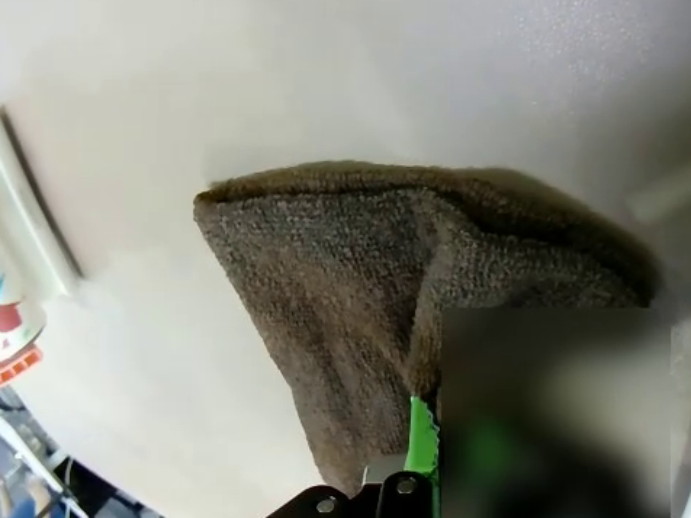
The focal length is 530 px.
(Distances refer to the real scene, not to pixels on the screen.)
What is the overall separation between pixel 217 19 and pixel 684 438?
176 mm

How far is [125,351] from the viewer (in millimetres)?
287

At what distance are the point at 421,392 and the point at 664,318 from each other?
65mm

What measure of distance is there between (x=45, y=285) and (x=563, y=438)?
0.825 feet

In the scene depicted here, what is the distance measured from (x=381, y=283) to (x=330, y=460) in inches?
3.65

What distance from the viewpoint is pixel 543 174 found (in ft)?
0.361

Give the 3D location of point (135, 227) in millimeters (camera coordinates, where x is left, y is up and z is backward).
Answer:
(86, 13, -207)

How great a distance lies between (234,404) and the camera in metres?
0.247

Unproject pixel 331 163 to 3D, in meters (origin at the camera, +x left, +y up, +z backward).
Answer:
(0.004, 0.025, -0.138)

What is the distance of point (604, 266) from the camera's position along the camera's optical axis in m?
0.113

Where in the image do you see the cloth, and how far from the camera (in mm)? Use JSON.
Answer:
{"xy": [356, 285], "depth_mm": 142}

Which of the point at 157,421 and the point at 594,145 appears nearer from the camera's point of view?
the point at 594,145

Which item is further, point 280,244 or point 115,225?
point 115,225

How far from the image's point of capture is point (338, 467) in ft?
0.642

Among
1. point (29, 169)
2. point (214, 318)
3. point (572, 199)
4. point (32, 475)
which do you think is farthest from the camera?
point (32, 475)

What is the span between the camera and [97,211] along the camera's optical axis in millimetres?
217

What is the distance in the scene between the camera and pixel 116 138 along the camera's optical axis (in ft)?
0.594

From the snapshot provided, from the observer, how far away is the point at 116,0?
145mm
